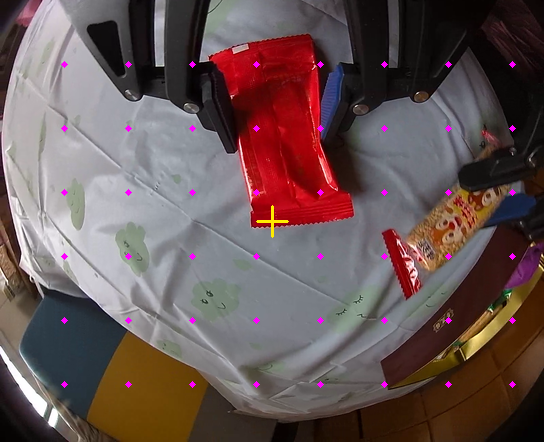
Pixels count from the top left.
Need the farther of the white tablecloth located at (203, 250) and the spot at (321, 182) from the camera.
The white tablecloth located at (203, 250).
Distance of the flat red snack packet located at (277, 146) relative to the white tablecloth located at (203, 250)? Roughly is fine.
10 cm.
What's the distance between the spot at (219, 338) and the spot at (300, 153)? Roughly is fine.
21 cm.
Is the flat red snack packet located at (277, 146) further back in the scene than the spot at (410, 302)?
No.
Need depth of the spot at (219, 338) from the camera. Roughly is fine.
20 cm.
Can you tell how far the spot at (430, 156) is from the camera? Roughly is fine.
11 cm.
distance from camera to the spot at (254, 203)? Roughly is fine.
12 cm.
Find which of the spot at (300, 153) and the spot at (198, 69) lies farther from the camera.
The spot at (300, 153).
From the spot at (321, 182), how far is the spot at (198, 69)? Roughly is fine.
8 cm.
